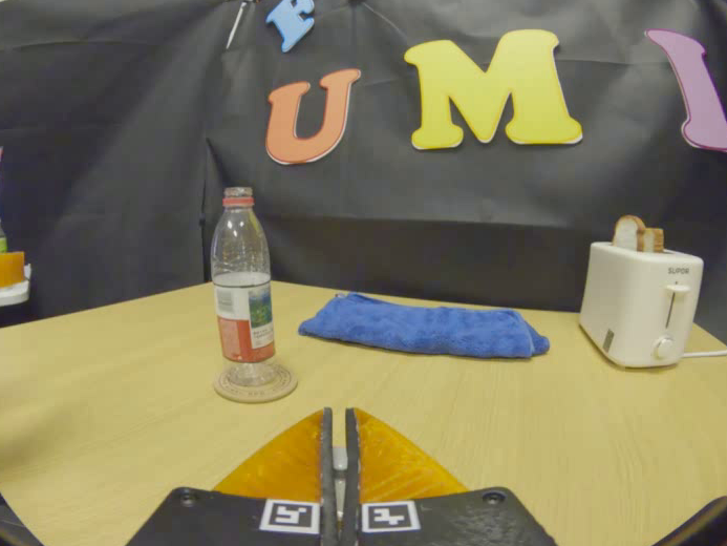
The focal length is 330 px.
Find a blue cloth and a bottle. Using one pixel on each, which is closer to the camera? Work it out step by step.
Blue cloth: at (468, 332), depth ≈ 44.2 cm
Bottle: at (239, 253), depth ≈ 28.9 cm
Depths: 28.9 < 44.2
Answer: bottle
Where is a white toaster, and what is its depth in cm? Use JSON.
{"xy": [621, 321], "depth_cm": 30.5}
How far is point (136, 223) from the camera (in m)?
0.940
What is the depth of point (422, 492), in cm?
7.5
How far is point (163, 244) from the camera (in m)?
1.010
